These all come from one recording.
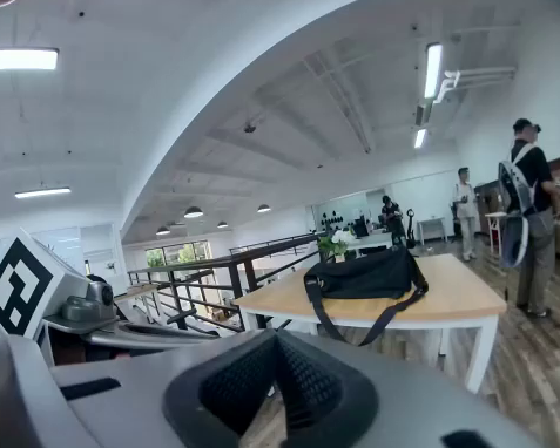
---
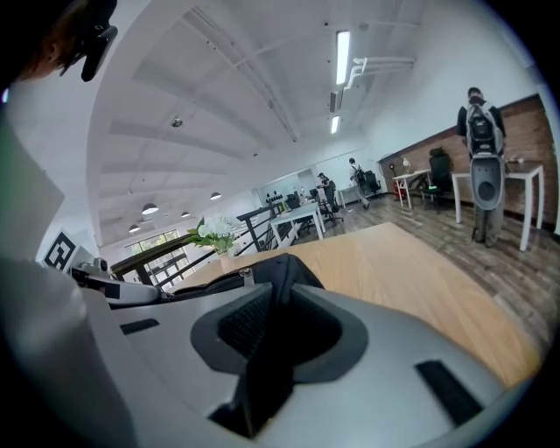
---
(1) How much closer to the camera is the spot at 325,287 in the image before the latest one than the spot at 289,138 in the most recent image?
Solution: 4.20 m
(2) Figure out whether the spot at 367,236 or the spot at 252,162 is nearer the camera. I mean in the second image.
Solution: The spot at 367,236
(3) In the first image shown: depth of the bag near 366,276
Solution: About 0.67 m
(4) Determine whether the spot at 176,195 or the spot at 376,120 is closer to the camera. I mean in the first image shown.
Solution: The spot at 376,120
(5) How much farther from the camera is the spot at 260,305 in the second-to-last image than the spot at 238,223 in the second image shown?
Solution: 0.34 m
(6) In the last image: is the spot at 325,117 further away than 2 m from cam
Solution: Yep
